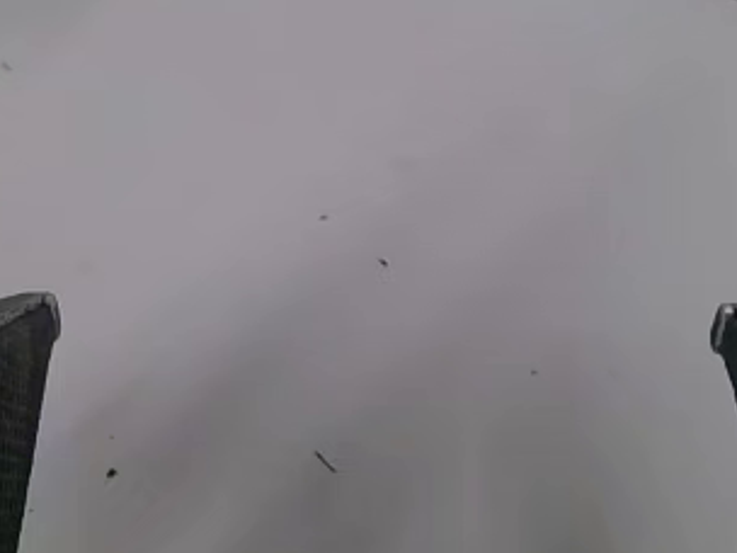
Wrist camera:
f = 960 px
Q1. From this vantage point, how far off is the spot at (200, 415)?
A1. 0.166 m.

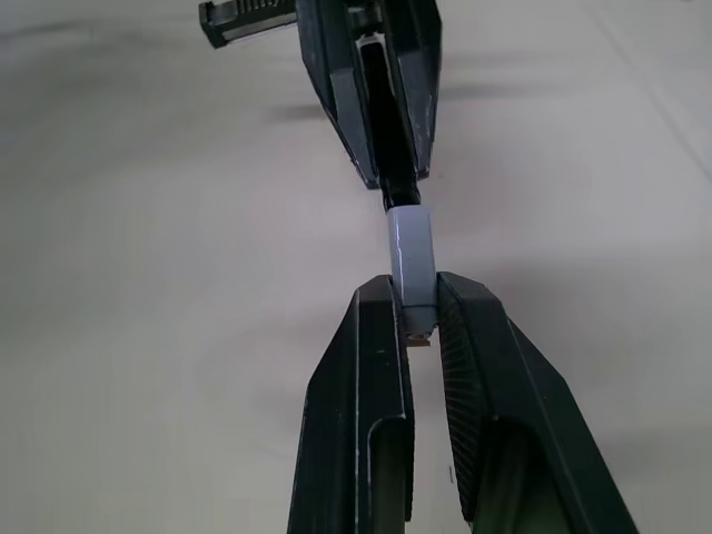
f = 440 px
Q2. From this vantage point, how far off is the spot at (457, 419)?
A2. 0.073 m.

